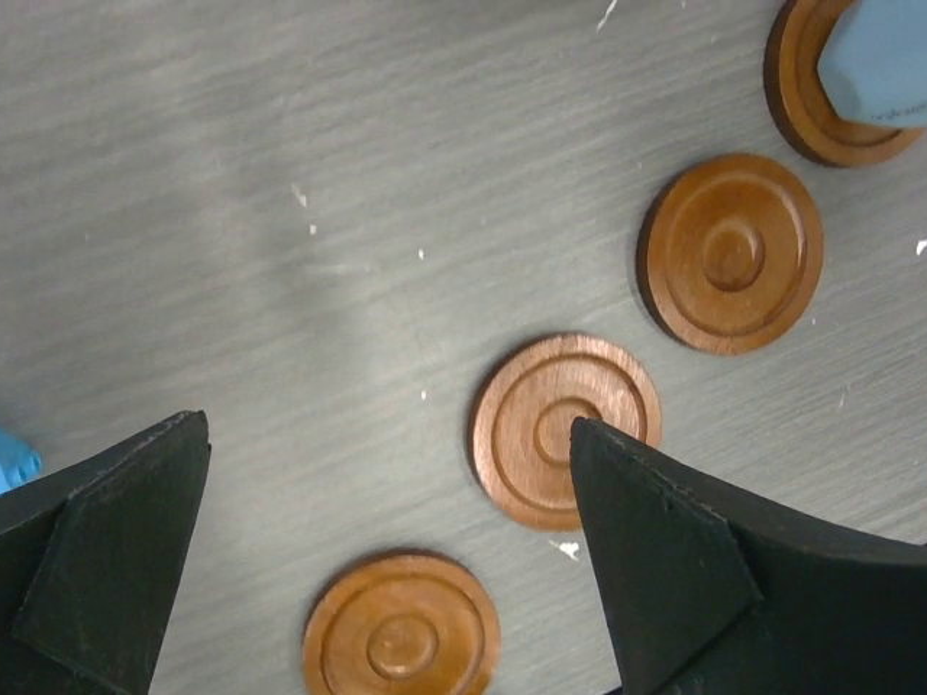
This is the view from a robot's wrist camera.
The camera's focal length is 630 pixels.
What is the lateral distance, with direction, from the gripper tips to the coaster near (571, 377) in centimeters? 9.6cm to the right
What is the lateral distance, with direction, from the gripper tips to the light blue cup in centimeters? 23.4cm to the right
Estimate the distance between the camera and the coaster near (571, 377). (Unit: centimeters) About 33.6cm
How far forward is the light blue cup, measured from the fingertips along where the gripper points in centimeters? About 19.5cm
